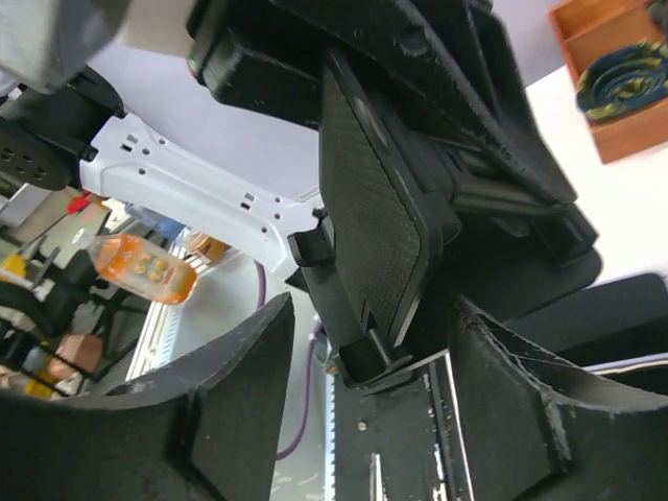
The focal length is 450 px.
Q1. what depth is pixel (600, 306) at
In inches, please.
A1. 14.0 in

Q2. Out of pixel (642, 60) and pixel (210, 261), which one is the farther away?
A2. pixel (210, 261)

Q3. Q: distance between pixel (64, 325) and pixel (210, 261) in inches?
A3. 91.6 in

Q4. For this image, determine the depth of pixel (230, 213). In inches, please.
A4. 15.8 in

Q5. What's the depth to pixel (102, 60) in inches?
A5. 25.2 in

